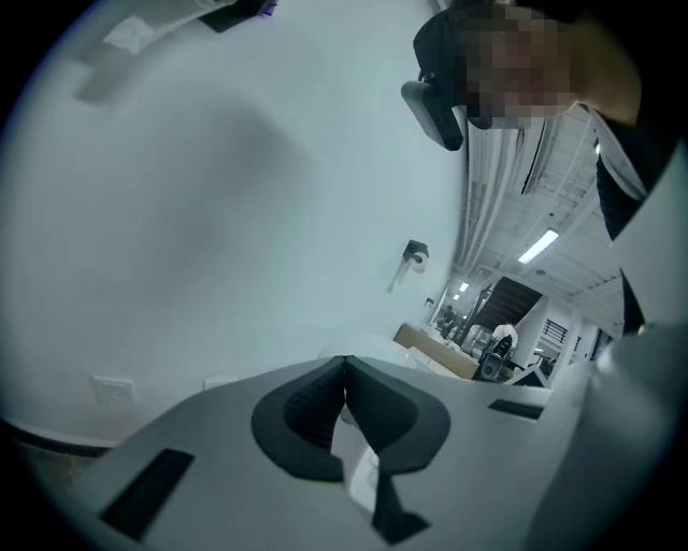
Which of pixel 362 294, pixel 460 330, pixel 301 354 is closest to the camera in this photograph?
pixel 301 354

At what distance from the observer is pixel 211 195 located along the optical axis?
19.0cm

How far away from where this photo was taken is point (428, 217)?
3.071ft

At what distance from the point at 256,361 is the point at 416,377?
1.428 ft

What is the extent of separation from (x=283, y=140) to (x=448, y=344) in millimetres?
1919

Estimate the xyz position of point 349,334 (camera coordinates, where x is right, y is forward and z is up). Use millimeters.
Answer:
(37, 718, -267)

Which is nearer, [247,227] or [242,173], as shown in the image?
[242,173]

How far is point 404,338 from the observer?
1.453 m

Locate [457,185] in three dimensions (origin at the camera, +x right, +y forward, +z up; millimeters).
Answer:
(1158, 1303, 904)

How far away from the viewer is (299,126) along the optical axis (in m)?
0.233

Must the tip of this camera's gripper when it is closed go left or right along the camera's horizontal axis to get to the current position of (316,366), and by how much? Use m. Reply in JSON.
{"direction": "left", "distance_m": 0.023}

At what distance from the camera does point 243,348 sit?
332 mm

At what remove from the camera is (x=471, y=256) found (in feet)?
10.174

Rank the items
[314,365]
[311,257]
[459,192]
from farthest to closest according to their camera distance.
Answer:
[459,192] > [311,257] > [314,365]

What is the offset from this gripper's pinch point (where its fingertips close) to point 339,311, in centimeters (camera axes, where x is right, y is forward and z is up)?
(-1.7, 46.4, -7.5)

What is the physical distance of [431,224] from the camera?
103.5cm

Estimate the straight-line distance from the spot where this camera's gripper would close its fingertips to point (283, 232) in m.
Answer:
0.273

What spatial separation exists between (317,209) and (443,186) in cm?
111.0

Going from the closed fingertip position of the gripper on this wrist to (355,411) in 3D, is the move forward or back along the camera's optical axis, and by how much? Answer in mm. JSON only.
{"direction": "back", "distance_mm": 22}

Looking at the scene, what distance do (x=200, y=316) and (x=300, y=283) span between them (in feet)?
0.750

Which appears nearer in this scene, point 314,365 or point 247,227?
point 314,365

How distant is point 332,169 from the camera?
32.7 centimetres

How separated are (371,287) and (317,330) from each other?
29.8cm

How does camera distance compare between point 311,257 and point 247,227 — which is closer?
point 247,227

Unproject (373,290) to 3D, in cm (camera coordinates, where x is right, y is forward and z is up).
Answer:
(14.2, 71.7, -6.4)

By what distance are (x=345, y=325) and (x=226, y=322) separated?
0.459 metres

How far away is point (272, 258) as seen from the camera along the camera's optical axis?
314 millimetres
